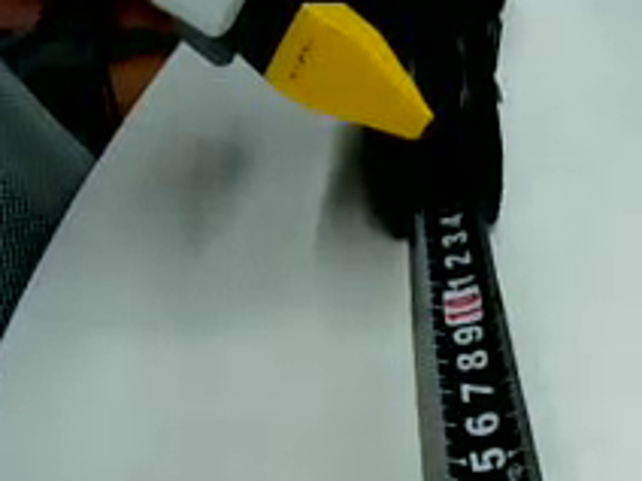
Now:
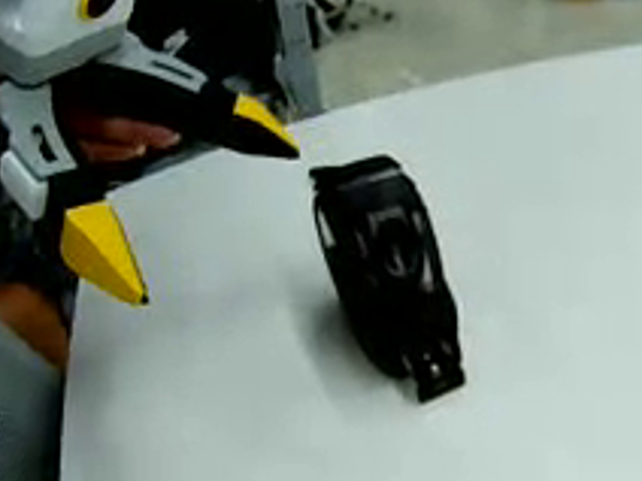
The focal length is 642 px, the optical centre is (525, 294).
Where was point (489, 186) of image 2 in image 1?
[634, 33]
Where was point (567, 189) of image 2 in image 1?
out of view
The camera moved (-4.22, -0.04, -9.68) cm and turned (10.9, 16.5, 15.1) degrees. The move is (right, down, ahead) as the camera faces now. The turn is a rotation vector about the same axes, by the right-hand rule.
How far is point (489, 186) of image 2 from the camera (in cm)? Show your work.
Match in image 1: (634, 33)
Lens distortion: too large to triangulate
Depth by eye: about 43.9 cm
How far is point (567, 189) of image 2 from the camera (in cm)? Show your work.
Match in image 1: out of view, so can't triangulate
Depth by eye: about 42.3 cm
